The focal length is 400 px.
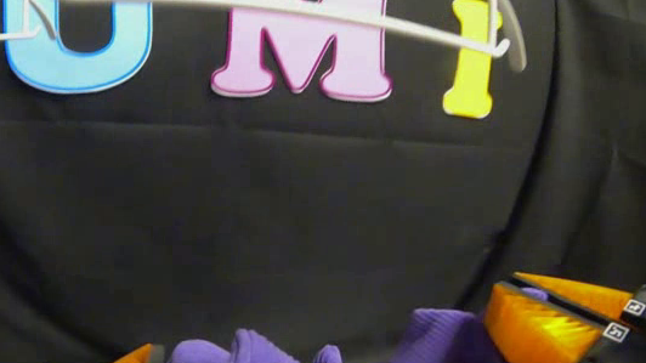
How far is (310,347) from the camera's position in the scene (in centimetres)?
94.4

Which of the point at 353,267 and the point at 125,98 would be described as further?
the point at 353,267

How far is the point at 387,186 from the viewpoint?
791 millimetres

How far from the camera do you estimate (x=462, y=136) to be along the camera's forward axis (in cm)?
80.7

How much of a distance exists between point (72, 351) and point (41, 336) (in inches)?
3.83

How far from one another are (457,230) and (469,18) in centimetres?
53.0

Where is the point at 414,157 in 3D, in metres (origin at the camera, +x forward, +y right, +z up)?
(0.783, 0.191, 0.052)

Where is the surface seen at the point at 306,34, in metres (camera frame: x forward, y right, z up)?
(0.616, -0.013, 0.276)

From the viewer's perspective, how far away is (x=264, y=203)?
2.353 feet

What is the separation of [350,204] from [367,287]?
263mm

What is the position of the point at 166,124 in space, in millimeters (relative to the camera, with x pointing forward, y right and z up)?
(611, -261, 111)

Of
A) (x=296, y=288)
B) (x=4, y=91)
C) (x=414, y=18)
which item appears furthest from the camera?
(x=296, y=288)

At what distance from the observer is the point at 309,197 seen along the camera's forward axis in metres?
0.741

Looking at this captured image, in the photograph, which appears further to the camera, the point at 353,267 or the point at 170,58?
the point at 353,267

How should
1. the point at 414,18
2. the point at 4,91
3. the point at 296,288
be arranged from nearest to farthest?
the point at 4,91 → the point at 414,18 → the point at 296,288

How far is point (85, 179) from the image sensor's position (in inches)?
23.42

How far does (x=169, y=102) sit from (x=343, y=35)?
1.086 ft

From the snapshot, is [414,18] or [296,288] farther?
[296,288]

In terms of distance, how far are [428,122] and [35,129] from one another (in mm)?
746

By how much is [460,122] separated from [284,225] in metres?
0.443

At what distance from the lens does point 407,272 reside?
36.25 inches

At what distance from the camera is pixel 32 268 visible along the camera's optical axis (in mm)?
623

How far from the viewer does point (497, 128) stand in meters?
0.838
